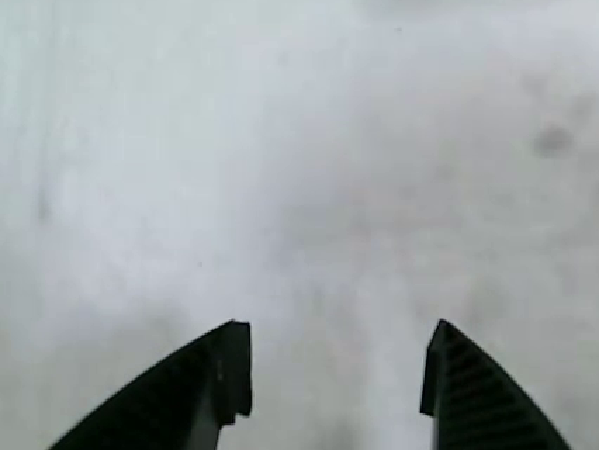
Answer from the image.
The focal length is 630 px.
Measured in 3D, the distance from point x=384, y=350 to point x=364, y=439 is 2.1 cm.
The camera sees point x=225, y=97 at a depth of 18.2 cm.
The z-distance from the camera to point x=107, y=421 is 9.9 cm.
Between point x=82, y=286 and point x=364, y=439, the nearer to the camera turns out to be point x=364, y=439.
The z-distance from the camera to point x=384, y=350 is 15.1 cm.
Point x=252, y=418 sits 14.9 cm from the camera.
